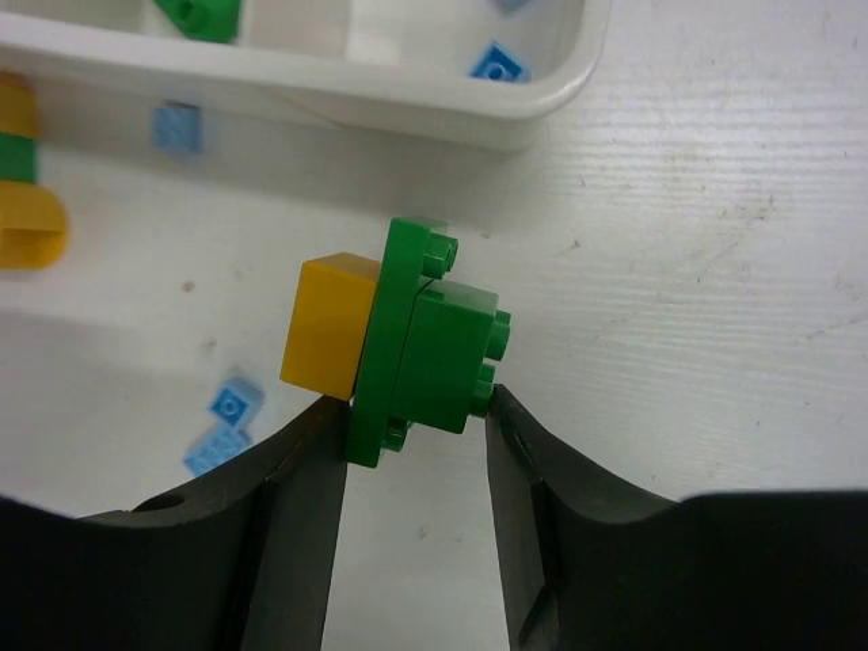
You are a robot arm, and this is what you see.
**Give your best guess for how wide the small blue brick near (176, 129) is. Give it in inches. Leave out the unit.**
0.7

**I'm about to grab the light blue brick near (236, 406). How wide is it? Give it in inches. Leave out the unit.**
0.7

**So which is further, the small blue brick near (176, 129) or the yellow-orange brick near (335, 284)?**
small blue brick

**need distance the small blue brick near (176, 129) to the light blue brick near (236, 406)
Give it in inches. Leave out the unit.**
4.4

